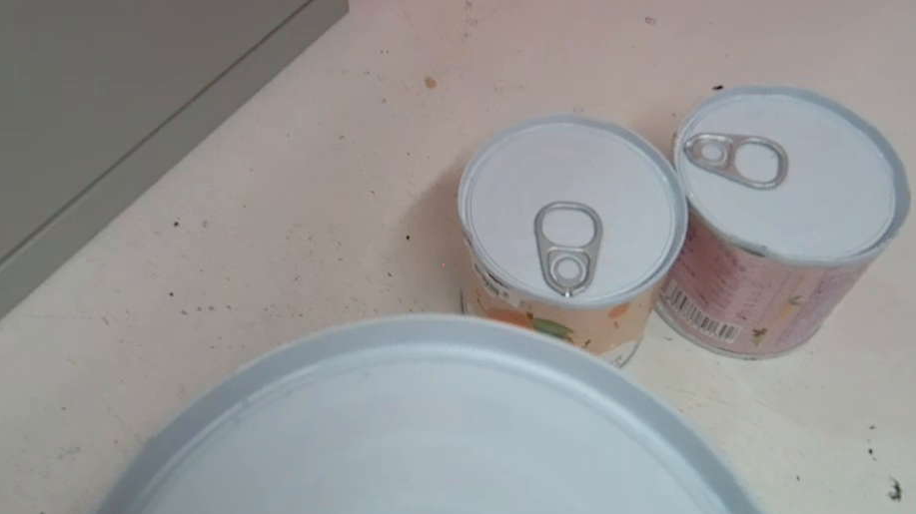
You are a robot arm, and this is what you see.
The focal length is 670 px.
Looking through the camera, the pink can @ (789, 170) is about 228 millimeters away.
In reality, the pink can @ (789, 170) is 61 millimeters wide.
